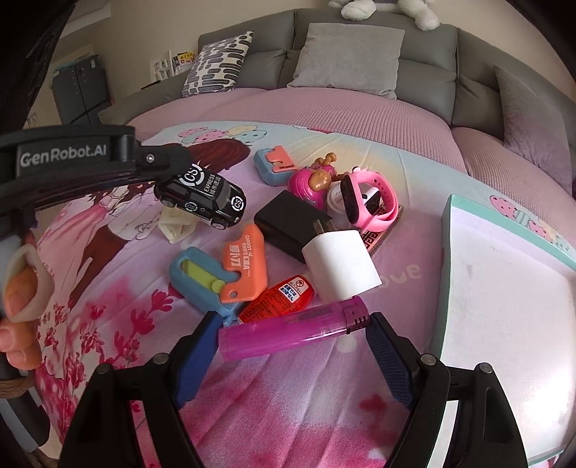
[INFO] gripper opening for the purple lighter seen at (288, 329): 1.6 centimetres
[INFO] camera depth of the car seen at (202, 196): 13.7 centimetres
